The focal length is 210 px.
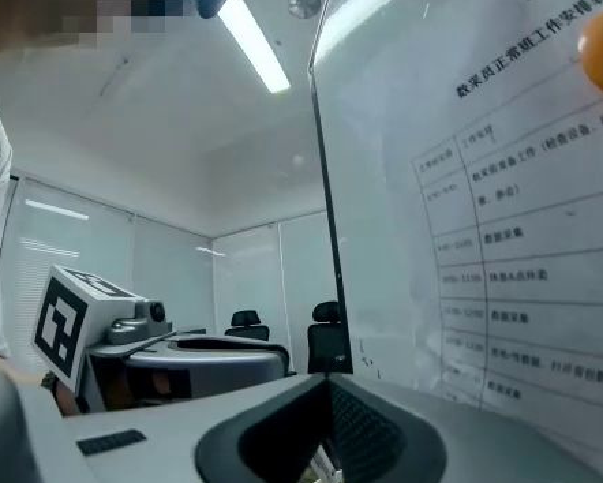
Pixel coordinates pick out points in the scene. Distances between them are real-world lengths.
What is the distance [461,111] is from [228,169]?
336.6 centimetres

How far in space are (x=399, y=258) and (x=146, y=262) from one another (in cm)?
257.2

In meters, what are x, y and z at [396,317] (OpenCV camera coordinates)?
(0.069, 0.054, 0.133)

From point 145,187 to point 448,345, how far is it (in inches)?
113.29

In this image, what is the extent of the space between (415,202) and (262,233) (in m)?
2.629

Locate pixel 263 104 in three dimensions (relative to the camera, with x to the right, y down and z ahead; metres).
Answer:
(-0.474, -1.672, 2.349)

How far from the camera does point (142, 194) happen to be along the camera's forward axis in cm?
209.0

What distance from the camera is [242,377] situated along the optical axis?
104 mm

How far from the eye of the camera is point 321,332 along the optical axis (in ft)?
5.435

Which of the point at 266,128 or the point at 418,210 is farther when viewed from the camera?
the point at 266,128

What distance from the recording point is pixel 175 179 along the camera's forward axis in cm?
254.6

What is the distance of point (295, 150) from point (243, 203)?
3.284ft

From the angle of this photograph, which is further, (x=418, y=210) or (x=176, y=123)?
(x=176, y=123)

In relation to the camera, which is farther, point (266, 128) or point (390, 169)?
point (266, 128)

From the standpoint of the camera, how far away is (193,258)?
8.540 feet

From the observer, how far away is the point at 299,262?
2422 millimetres

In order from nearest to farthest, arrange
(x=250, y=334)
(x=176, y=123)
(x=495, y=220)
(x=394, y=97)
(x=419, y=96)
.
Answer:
(x=495, y=220), (x=419, y=96), (x=394, y=97), (x=250, y=334), (x=176, y=123)

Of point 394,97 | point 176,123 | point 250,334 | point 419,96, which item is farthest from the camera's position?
point 176,123

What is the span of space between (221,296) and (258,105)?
248.3 centimetres

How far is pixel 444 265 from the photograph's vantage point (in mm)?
89

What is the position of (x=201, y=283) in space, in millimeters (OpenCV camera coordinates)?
(-1364, 526, 2632)

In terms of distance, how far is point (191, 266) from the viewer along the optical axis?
255.0 cm

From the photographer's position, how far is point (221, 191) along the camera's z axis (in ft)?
9.948
